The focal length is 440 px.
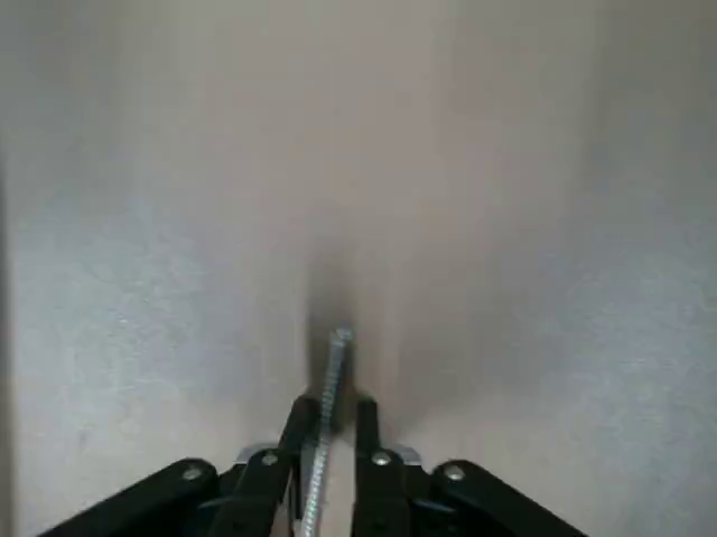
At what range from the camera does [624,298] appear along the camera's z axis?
14.8 centimetres

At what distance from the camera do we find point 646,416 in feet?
0.51

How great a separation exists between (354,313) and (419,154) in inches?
2.27

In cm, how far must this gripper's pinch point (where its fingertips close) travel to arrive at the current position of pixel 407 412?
2.6

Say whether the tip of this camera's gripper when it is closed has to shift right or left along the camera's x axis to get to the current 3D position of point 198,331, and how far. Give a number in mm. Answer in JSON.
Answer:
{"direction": "left", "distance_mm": 49}

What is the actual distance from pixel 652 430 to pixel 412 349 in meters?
0.09

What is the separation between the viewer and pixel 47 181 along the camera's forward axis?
5.74 inches

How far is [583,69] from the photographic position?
0.14 meters

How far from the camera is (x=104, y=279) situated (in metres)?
0.15

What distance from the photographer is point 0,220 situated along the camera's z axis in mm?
148

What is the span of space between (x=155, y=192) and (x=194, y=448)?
0.09m

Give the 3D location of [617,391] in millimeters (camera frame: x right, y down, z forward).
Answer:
(92, 43, 153)

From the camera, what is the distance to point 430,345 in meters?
0.15

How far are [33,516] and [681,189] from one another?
26.4cm

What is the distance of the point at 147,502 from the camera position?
0.09 m

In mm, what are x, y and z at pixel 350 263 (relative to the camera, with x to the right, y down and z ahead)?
(-3, -2, 148)

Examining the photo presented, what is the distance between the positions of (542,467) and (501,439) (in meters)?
0.02

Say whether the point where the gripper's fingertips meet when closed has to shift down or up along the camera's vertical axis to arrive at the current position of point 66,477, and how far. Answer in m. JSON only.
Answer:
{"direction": "down", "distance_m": 0.024}

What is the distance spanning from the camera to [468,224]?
5.70 inches

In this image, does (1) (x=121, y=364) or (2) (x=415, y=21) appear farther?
(1) (x=121, y=364)

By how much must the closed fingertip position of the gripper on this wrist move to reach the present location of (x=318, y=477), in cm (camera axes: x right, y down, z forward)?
(-0.7, 2.2, 0.4)

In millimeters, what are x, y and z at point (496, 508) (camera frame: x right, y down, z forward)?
(28, 50, 90)

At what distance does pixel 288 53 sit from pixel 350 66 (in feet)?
0.07

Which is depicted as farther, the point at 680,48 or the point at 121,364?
the point at 121,364
